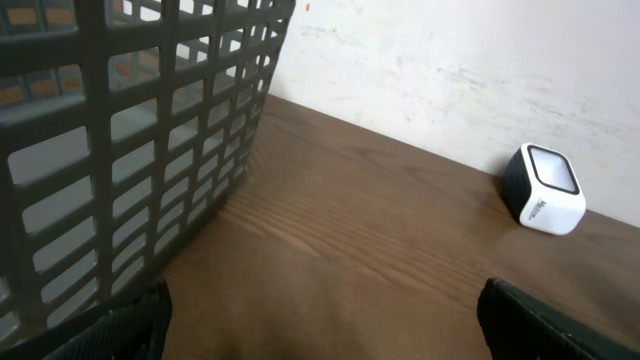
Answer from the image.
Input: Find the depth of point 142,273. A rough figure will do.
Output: ~9 in
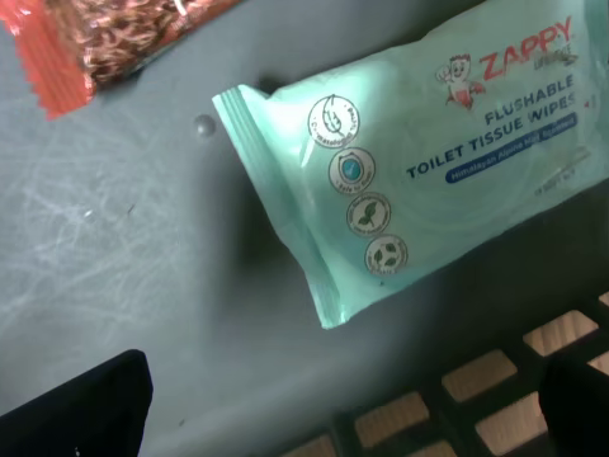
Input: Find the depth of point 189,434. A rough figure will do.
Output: ~6 in
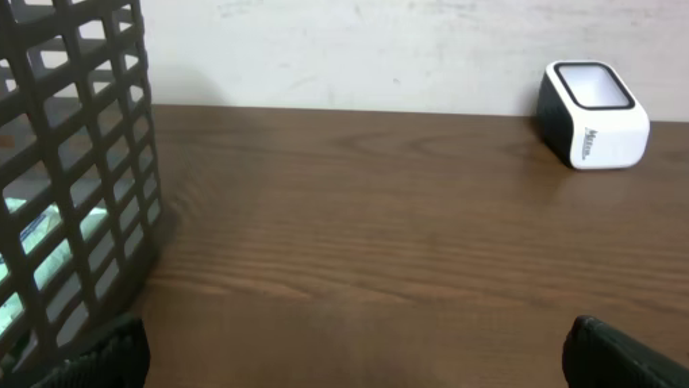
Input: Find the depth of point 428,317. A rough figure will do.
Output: ~12 in
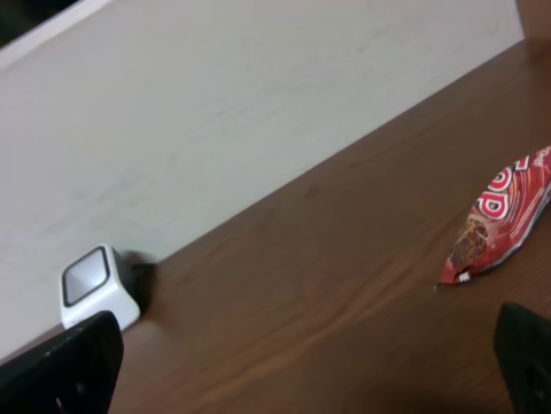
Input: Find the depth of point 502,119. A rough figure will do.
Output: ~18 in
